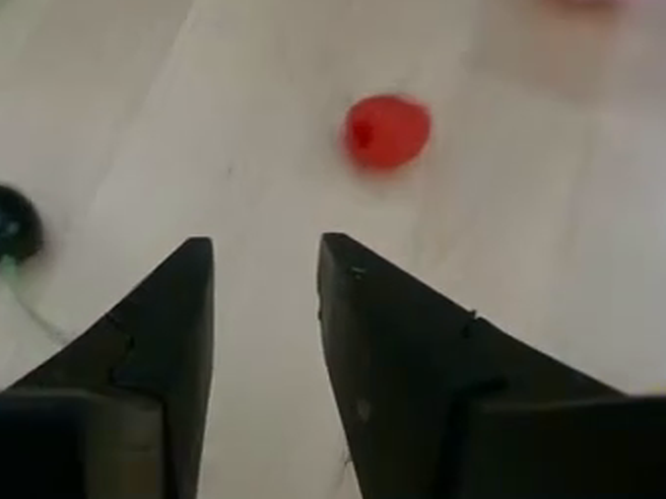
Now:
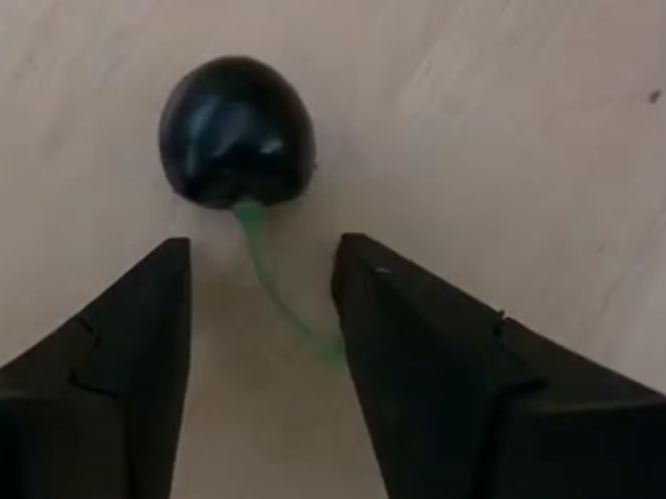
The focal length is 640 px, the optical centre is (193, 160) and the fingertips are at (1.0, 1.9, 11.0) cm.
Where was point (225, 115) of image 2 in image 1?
out of view
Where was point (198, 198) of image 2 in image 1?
out of view
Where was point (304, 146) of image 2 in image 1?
[33, 226]
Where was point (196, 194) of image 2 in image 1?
out of view
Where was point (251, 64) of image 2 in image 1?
[1, 186]
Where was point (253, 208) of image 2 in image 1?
[9, 261]
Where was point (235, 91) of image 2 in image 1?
out of view
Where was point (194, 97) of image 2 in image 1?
out of view
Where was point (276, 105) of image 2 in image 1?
[14, 205]
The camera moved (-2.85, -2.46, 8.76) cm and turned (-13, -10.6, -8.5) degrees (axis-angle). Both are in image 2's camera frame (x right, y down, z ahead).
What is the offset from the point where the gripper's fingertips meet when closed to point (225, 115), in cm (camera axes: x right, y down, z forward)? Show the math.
Same point in image 1: out of view, so can't triangulate
Depth ~ 9.5 cm
Right of the camera = (x - centre x) * depth / focal length = (225 - 193) * 9.5 / 640 = 0.5 cm
Down from the camera = (y - centre y) * depth / focal length = (115 - 160) * 9.5 / 640 = -0.7 cm
From the fingertips = (right, down, depth) - fingertips = (0.5, -0.7, 9.5) - (1.0, 1.9, 11.0) = (-0.5, -2.6, -1.5) cm
Would closing now pinch that exact spot? no
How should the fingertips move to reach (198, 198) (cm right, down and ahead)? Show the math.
Same point in image 1: out of view, so can't triangulate
Depth ~ 9.8 cm
Right of the camera = (x - centre x) * depth / focal length = (198 - 193) * 9.8 / 640 = 0.1 cm
Down from the camera = (y - centre y) * depth / focal length = (198 - 160) * 9.8 / 640 = 0.6 cm
From the fingertips = (right, down, depth) - fingertips = (0.1, 0.6, 9.8) - (1.0, 1.9, 11.0) = (-0.9, -1.3, -1.2) cm
Would closing now pinch that exact spot? maybe
